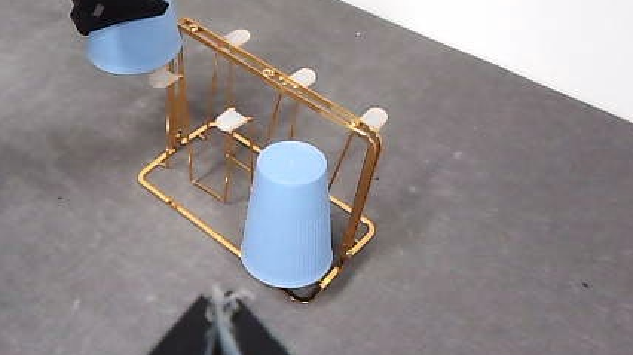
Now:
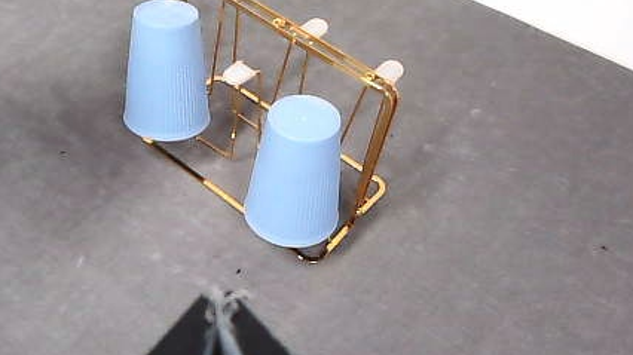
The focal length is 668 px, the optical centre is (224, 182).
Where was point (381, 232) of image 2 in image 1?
[369, 272]
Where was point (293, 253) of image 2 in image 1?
[285, 293]
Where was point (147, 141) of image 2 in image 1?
[142, 186]
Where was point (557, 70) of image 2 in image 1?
[536, 114]
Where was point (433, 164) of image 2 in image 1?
[418, 205]
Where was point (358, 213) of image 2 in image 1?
[348, 254]
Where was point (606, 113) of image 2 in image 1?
[584, 155]
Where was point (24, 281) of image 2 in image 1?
[22, 324]
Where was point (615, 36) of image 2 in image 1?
[590, 81]
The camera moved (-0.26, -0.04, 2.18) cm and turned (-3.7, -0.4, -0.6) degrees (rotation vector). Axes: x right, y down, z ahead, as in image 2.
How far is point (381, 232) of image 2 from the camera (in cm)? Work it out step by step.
In image 1: (369, 272)
Lens distortion: small
With the camera's turn undone = (369, 272) rotated by (3.7, 0.4, 0.6) degrees = (372, 230)
Parallax in x = 372 − 381 = -9 px, too small to triangulate
Estimated depth ≈ 62.3 cm
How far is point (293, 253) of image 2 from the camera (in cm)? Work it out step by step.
In image 1: (285, 293)
Lens distortion: small
With the camera's turn undone = (285, 293) rotated by (3.7, 0.4, 0.6) degrees = (288, 250)
Parallax in x = 288 − 293 = -5 px, too small to triangulate
Estimated depth ≈ 60.3 cm
